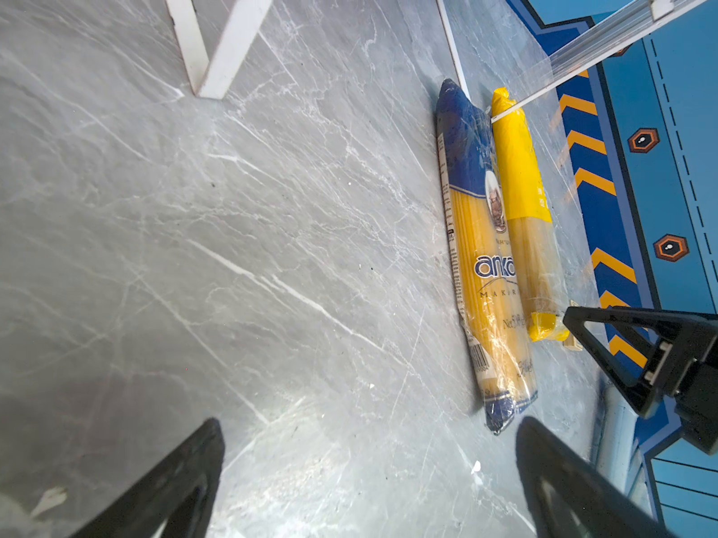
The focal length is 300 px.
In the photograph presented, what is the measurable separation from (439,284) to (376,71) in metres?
0.170

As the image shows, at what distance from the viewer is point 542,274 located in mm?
311

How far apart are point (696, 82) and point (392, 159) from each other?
25.92 inches

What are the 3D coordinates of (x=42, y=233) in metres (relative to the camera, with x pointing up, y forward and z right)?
(0.012, 0.110, -0.110)

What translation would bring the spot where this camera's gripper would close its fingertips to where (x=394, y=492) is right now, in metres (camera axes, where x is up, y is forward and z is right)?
(-0.078, 0.090, 0.019)

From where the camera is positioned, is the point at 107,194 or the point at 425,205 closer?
the point at 107,194

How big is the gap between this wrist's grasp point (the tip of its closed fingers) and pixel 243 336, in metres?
0.079

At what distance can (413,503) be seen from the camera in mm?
193

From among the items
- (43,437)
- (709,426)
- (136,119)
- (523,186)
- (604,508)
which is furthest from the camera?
(523,186)

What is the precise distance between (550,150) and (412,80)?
36.8cm

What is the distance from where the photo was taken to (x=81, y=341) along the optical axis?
112 millimetres

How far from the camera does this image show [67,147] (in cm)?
11.7

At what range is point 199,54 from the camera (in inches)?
5.97

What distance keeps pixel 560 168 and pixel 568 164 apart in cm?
6.2

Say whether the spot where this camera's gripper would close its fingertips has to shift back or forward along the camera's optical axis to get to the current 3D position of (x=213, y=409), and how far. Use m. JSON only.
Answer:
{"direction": "forward", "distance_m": 0.039}

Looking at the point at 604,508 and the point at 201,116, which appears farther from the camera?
the point at 201,116

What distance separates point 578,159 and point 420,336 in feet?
2.130

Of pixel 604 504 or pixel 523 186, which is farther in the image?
pixel 523 186

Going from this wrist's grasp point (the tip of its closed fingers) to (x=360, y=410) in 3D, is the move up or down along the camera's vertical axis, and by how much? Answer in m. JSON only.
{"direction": "down", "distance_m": 0.028}

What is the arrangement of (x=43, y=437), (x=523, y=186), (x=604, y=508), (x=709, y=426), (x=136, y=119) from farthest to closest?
(x=523, y=186) > (x=709, y=426) > (x=136, y=119) > (x=43, y=437) > (x=604, y=508)

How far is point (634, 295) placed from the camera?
21.95 inches

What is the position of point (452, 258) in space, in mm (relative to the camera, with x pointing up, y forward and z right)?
(9, 257, 81)

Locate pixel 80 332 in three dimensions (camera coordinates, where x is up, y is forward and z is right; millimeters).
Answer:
(-21, 112, -98)

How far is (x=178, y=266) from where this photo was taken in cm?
13.4

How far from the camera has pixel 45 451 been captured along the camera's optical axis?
0.103 meters

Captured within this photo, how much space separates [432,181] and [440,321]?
0.377 ft

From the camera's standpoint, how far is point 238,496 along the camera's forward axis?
13.4cm
